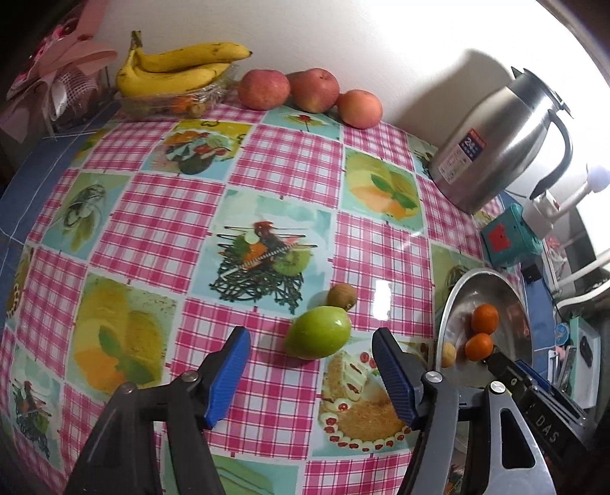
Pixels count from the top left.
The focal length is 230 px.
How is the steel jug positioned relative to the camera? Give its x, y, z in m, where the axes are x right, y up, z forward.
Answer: (0.251, 0.171, 0.212)
